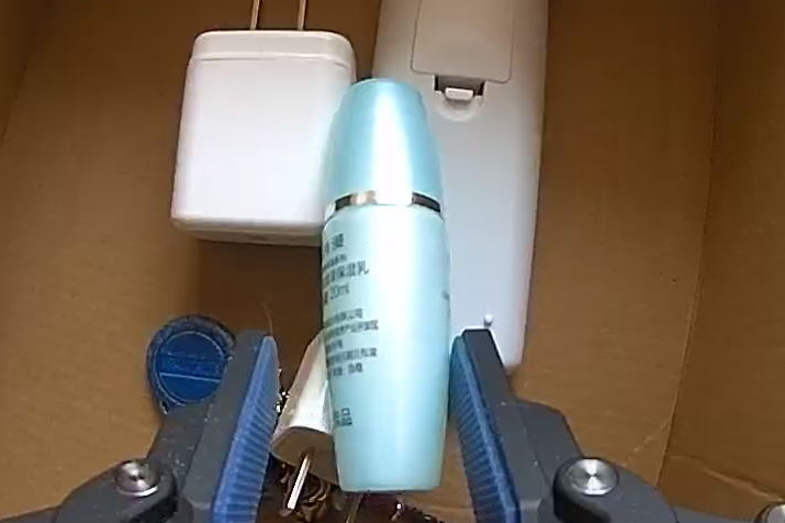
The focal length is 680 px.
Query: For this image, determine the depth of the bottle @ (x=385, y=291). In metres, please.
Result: 0.121
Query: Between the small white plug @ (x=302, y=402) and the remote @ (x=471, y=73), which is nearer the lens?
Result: small white plug
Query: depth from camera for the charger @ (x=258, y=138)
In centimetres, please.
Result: 15.8
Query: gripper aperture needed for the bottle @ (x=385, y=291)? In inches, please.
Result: 0.9
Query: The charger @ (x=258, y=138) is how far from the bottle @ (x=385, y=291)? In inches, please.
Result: 2.2
